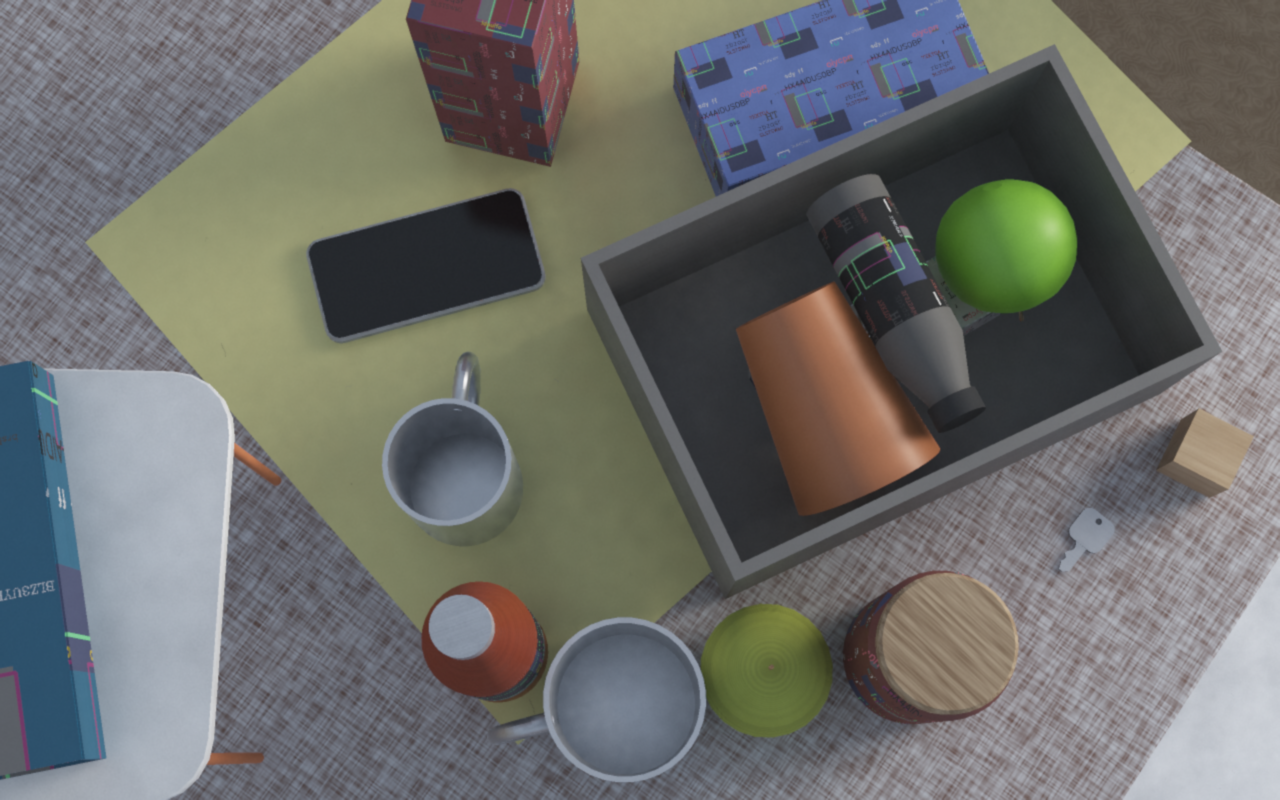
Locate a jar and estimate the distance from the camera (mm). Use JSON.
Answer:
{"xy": [931, 649], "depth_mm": 927}

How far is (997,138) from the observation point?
1130mm

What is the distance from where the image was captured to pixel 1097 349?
110.3 centimetres

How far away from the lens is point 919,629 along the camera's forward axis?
929 millimetres

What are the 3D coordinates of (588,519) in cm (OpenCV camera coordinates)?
(-3.2, 7.3, 108.6)

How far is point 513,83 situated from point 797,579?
0.343m

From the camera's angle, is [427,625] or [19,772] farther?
[427,625]

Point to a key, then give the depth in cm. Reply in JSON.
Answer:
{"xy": [1086, 536], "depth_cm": 108.1}

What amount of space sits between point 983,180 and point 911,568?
0.825 feet

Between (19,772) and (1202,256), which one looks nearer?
(19,772)

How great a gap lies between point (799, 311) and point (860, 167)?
4.61 inches

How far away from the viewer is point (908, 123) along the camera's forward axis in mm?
1009

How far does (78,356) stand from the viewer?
1.107m

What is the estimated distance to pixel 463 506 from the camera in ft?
3.554

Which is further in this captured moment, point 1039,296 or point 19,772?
point 1039,296

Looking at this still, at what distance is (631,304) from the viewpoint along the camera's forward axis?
1.109m

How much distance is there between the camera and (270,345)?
1107mm

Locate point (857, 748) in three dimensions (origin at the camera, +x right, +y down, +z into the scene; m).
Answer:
(0.130, 0.208, 1.060)

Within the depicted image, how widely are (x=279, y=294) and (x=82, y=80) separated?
0.195 meters
